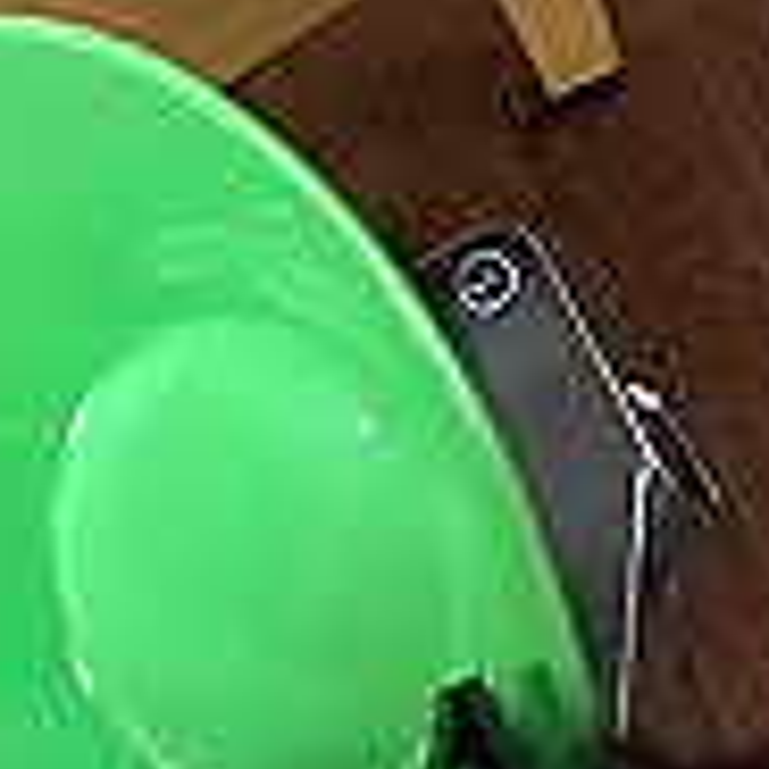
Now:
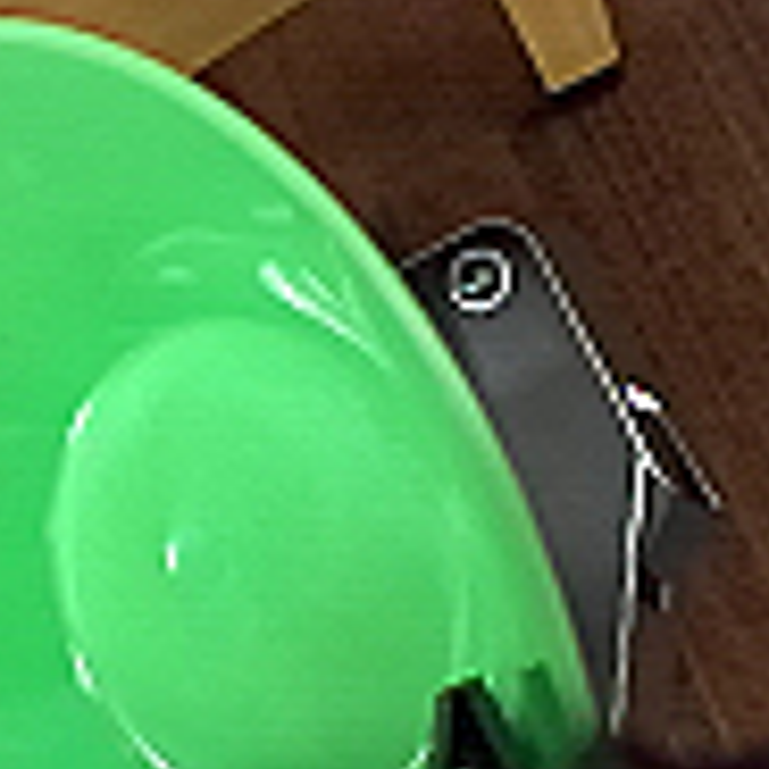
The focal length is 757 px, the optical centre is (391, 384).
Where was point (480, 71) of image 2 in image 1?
[485, 77]
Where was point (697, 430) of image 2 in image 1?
[698, 424]
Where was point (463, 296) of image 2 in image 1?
[471, 297]
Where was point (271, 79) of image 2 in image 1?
[282, 86]
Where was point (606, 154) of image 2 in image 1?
[608, 157]
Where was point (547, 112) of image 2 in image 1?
[550, 120]
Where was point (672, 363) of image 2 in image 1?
[674, 360]
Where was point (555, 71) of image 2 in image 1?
[556, 79]
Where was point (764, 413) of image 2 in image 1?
[766, 410]
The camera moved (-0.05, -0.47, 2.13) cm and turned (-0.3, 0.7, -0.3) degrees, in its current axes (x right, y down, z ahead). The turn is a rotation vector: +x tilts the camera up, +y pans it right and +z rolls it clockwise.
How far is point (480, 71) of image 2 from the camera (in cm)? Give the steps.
Same point in image 1: (485, 77)
Lens distortion: small
Without the rotation = (485, 77) rotated by (0.3, -0.7, 0.3) degrees = (477, 73)
Shift in x = 477 - 480 = -3 px, too small to triangulate
Depth: about 91.9 cm
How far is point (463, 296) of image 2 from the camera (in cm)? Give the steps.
Same point in image 1: (471, 297)
Lens distortion: small
Without the rotation = (471, 297) rotated by (0.3, -0.7, 0.3) degrees = (462, 293)
Shift in y = 293 - 296 = -3 px, too small to triangulate
Depth: about 64.7 cm
